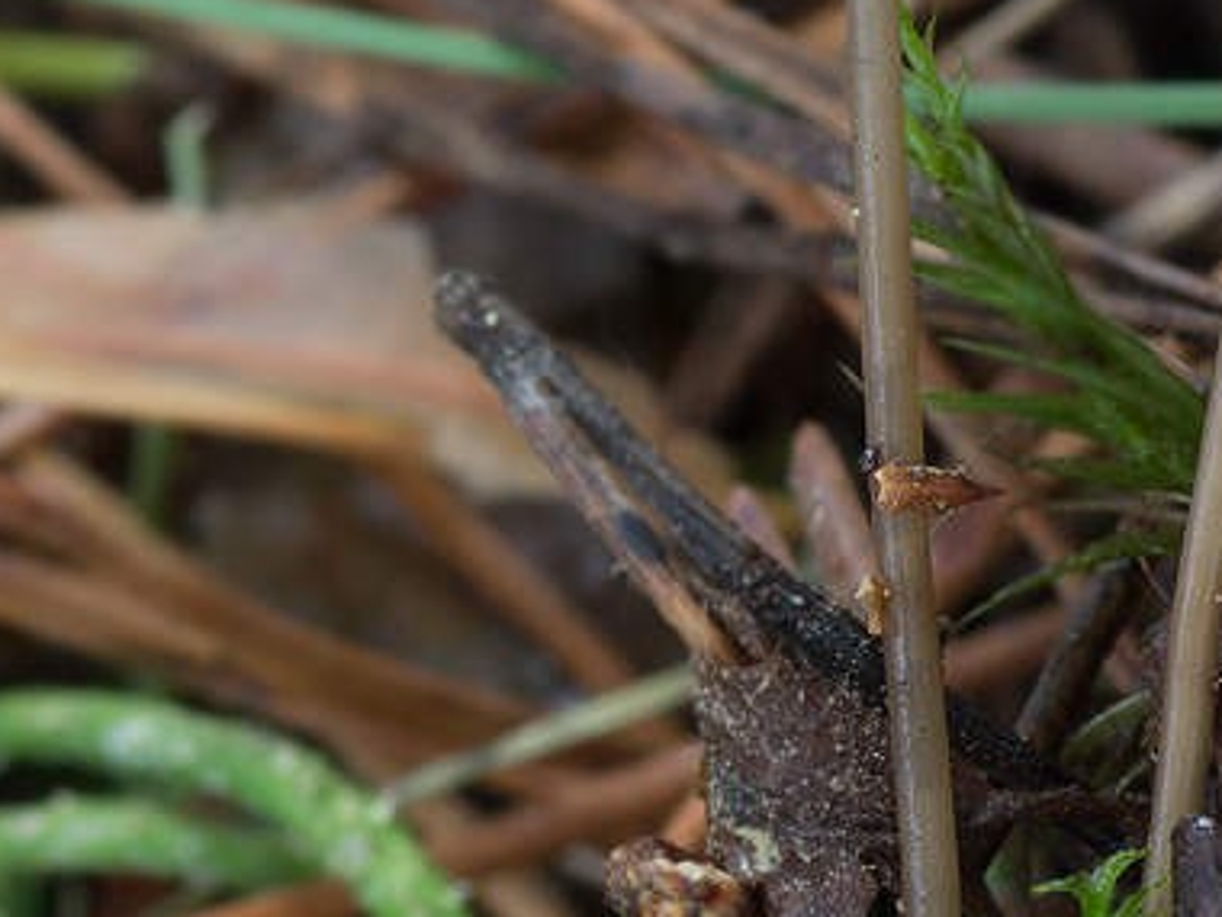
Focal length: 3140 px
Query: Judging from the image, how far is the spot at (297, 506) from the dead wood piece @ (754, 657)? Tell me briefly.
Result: Best guess: 4.2 cm.
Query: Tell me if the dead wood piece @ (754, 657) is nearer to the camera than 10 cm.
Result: Yes
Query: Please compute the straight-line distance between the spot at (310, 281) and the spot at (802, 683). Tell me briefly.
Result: About 4.5 cm apart.
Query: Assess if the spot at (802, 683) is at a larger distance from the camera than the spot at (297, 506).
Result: No
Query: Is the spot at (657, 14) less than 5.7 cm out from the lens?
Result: No
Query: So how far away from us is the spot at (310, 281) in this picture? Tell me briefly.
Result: About 12.1 cm.
